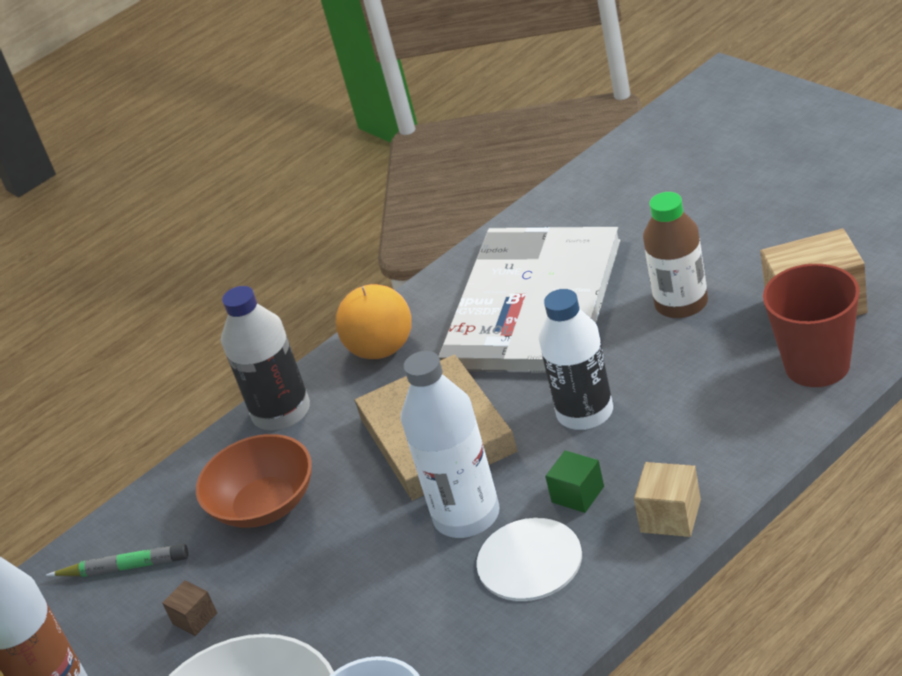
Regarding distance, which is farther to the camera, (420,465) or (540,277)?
(540,277)

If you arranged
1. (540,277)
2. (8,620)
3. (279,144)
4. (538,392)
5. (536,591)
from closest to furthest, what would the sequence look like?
1. (8,620)
2. (536,591)
3. (538,392)
4. (540,277)
5. (279,144)

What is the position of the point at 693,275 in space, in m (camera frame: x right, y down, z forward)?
(0.233, -0.060, 1.553)

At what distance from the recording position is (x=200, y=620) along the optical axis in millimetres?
1395

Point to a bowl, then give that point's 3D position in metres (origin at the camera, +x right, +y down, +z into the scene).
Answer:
(255, 481), at (-0.185, 0.135, 1.524)

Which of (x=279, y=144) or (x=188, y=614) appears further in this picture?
(x=279, y=144)

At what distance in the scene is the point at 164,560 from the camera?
57.62 inches

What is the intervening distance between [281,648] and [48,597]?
0.272m

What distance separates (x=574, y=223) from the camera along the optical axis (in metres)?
1.736

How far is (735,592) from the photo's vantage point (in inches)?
98.29

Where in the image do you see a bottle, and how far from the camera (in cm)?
[447,450], 135.0 cm

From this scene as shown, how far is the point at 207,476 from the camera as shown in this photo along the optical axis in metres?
1.505

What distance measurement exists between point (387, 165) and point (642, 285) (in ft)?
6.743

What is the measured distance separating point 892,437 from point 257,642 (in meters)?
1.618

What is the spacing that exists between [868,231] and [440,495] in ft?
1.781

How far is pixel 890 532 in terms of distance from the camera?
2523mm

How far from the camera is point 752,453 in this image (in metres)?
1.421

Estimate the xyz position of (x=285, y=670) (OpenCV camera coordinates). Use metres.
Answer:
(-0.135, 0.271, 1.321)

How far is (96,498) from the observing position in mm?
2979
